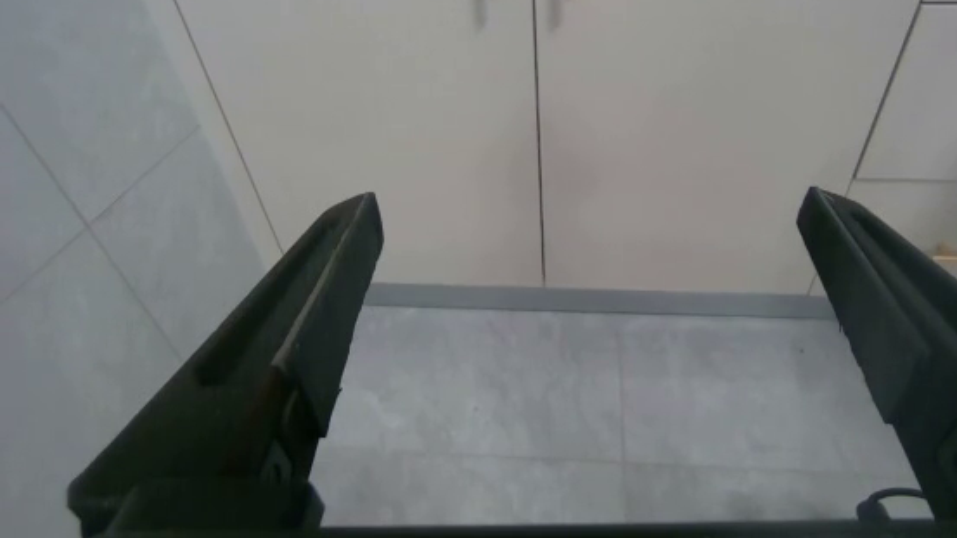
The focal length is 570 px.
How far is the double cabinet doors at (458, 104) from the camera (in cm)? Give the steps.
Actual size: about 83.4 cm
Edges: (222, 104), (878, 104)
Size in the image = 878 - 222 = 656 px
Distance = focal length * actual size / size in the image = 570 * 83.4 / 656 = 72.5 cm
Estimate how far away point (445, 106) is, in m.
0.722
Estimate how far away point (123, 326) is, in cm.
62.8
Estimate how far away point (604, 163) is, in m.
0.774
